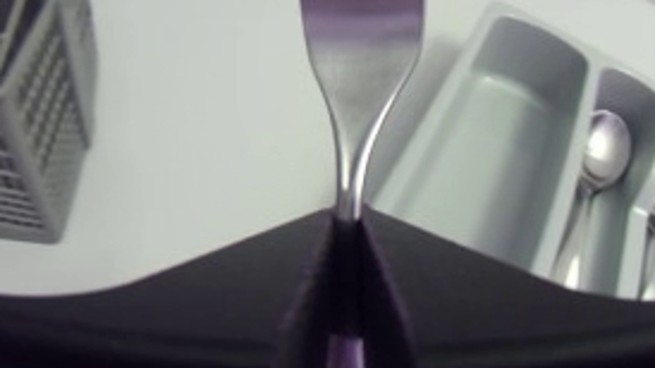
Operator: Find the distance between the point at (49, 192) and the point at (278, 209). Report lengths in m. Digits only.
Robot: 0.126
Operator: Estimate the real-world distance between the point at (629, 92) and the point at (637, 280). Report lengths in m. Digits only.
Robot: 0.143
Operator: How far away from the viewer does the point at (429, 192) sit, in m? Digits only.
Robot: 0.327
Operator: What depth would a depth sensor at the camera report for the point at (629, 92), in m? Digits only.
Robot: 0.345
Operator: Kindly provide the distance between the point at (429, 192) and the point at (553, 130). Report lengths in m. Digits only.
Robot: 0.109
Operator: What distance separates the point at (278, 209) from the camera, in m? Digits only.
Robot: 0.307
